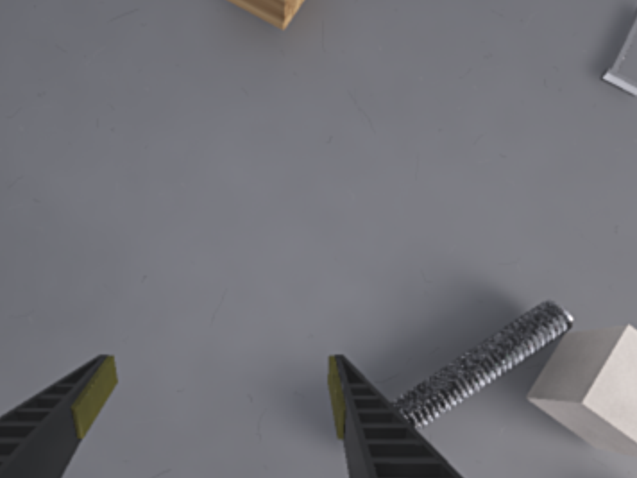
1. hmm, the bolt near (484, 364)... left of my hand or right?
right
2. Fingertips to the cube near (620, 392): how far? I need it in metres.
0.148 m
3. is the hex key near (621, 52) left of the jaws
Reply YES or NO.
NO
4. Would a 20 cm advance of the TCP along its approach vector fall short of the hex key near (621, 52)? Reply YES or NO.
NO
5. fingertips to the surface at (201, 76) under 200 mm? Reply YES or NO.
YES
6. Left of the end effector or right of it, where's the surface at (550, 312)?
right
